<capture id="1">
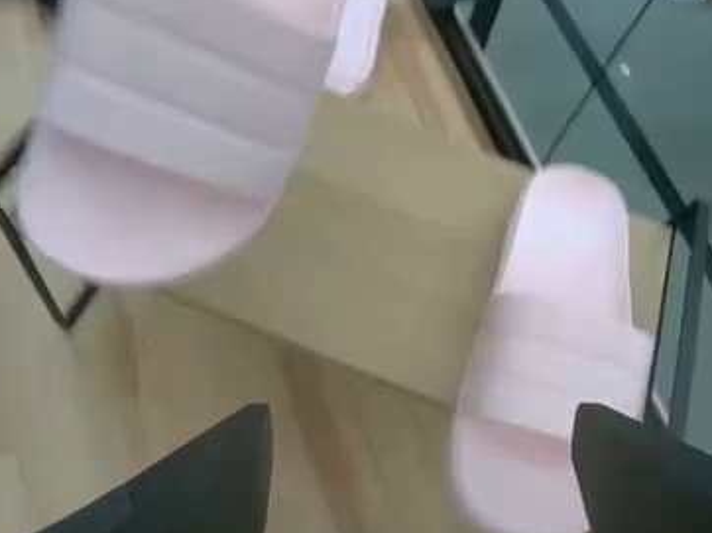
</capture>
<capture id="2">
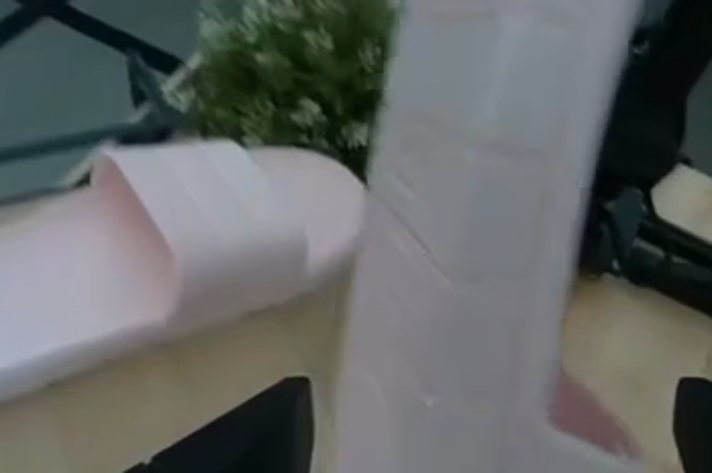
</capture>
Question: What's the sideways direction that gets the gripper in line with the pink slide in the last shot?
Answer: left

